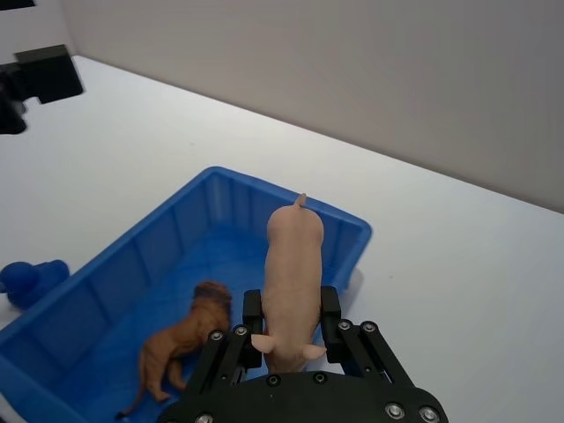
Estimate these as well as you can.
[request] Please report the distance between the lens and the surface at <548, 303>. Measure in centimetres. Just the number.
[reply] 33.5
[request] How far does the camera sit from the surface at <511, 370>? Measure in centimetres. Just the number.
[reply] 28.5
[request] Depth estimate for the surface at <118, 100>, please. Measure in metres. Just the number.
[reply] 0.634
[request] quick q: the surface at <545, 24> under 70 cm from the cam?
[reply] Yes.
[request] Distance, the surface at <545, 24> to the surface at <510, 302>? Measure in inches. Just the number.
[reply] 11.3
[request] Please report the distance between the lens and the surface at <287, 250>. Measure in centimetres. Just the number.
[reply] 16.5
